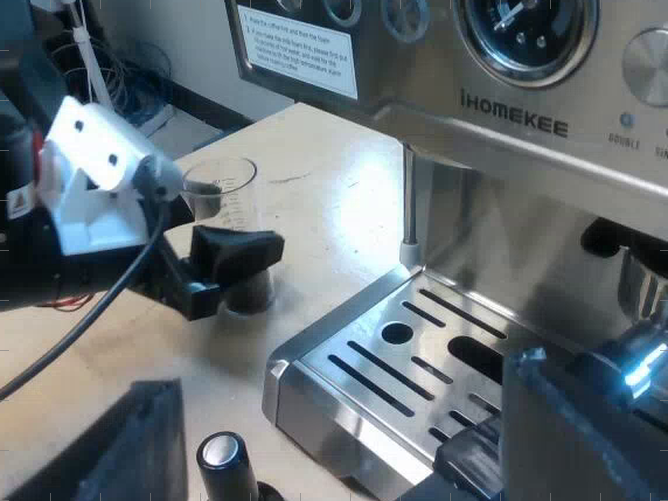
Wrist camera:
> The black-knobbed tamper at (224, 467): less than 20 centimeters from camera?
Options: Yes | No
No
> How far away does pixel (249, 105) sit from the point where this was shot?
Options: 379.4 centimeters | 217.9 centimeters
217.9 centimeters
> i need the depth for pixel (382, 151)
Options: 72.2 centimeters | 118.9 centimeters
72.2 centimeters
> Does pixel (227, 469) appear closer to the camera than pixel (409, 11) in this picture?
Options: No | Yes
No
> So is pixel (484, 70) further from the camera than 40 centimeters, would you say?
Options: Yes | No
No
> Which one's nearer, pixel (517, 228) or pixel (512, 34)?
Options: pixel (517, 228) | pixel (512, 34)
pixel (512, 34)
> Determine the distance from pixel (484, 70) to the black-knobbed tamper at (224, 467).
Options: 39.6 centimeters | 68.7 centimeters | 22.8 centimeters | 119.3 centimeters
22.8 centimeters
